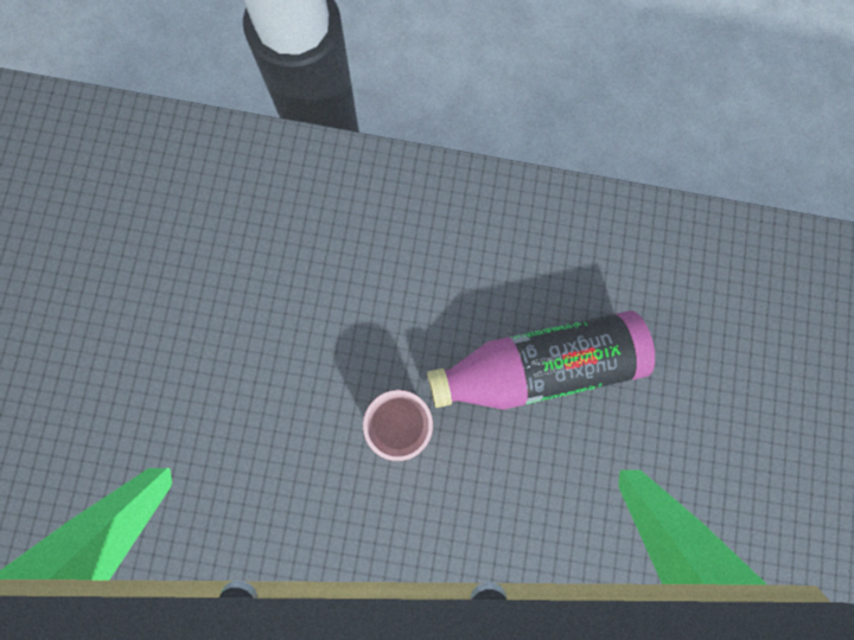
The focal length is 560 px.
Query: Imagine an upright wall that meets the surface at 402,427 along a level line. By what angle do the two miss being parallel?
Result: 90°.
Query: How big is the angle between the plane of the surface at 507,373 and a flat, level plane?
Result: 4°.
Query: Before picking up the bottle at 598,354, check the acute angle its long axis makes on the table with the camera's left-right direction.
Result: 13°.
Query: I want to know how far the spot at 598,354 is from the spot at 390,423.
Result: 7.0 inches.
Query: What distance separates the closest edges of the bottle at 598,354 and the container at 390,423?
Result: 0.3 inches.
